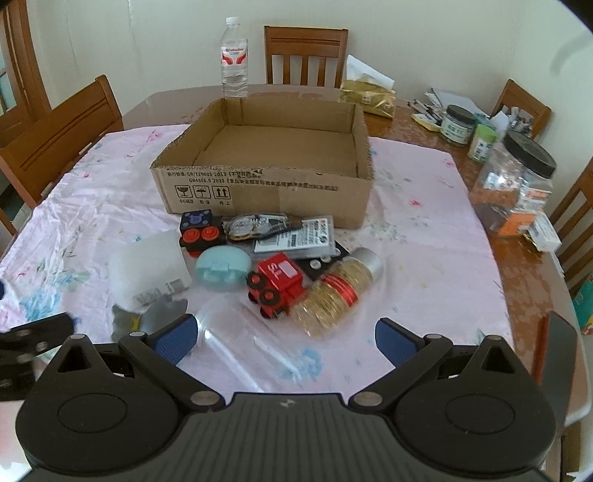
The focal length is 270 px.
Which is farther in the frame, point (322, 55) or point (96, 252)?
point (322, 55)

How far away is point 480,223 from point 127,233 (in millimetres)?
503

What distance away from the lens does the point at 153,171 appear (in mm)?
285

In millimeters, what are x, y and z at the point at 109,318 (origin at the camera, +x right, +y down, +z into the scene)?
(-191, 69, 248)

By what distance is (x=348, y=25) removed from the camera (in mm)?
938

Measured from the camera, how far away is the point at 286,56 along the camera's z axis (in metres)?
1.06

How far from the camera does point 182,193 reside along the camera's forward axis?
1.011ft

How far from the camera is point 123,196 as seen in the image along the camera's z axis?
36.5 centimetres

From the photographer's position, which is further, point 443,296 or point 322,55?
point 322,55

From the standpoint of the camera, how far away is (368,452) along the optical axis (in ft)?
0.13

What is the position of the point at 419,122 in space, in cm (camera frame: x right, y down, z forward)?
(31.4, -31.2, 54.5)

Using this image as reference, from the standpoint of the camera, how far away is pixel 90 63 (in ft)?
3.46

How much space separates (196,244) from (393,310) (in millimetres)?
217

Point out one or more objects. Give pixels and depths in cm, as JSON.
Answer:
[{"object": "capsule bottle", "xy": [339, 287], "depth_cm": 22.7}, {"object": "wooden table", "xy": [519, 267], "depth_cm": 29.3}, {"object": "red toy truck", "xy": [278, 284], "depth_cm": 24.8}]

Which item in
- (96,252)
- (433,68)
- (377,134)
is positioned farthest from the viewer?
(433,68)

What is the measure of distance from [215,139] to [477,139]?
1.697 ft

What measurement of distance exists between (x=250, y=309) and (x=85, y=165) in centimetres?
47.9

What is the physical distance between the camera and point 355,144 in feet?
1.36
